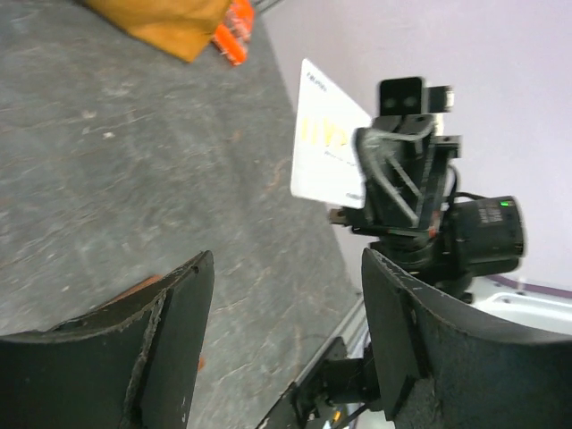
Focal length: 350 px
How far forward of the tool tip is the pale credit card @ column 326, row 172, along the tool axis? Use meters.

0.036 meters in the pointing direction.

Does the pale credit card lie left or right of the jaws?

I'm going with right.

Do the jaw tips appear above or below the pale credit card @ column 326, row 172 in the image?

In the image, the jaw tips are below the pale credit card @ column 326, row 172.

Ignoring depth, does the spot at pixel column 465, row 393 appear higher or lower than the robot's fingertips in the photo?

In the photo, the spot at pixel column 465, row 393 appears lower than the robot's fingertips.

